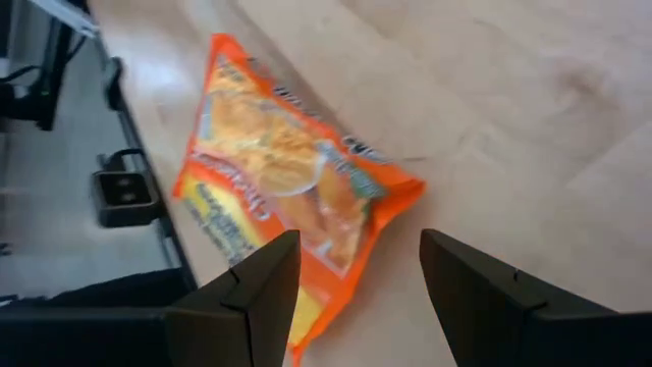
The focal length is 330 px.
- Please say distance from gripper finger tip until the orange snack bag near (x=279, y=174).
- 6.0 centimetres
